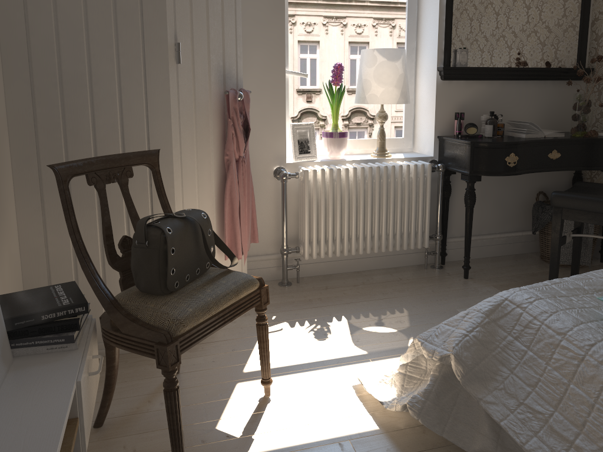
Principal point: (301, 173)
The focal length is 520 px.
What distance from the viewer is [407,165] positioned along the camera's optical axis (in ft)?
9.93

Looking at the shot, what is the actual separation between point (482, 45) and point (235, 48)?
5.30ft

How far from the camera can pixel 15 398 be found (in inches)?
45.4

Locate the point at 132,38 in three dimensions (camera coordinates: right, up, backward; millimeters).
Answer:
(-668, 536, -2058)

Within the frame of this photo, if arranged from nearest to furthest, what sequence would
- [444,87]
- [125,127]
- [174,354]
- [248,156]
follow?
[174,354], [125,127], [248,156], [444,87]

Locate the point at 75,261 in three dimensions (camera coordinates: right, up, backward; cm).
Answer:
(-93, -36, -213)

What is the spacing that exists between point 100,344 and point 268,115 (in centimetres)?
144

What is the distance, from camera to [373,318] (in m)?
2.56

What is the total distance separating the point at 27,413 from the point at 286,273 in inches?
76.6

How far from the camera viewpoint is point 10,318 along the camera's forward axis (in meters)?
1.32

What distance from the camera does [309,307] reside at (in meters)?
2.69

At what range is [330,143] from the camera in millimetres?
3099

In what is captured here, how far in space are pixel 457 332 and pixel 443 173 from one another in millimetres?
1716

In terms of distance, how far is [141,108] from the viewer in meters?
2.11

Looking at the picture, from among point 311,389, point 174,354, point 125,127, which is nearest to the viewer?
point 174,354

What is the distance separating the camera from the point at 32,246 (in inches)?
81.6

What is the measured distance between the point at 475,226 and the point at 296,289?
130 cm

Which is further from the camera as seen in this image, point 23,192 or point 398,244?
point 398,244

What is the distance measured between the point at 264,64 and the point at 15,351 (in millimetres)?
1937

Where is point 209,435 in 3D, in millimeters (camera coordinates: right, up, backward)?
(-302, -857, -1703)

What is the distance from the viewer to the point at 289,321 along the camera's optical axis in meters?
2.53

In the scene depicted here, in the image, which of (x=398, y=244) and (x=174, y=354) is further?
(x=398, y=244)

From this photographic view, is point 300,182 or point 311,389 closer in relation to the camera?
point 311,389
